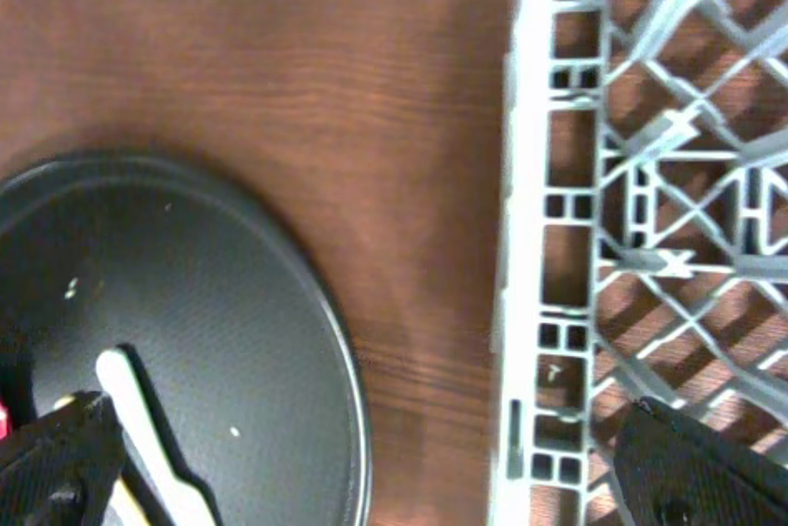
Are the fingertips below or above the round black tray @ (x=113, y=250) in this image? below
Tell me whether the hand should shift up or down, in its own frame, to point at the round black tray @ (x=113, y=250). down
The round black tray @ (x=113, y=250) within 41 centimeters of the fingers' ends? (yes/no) yes
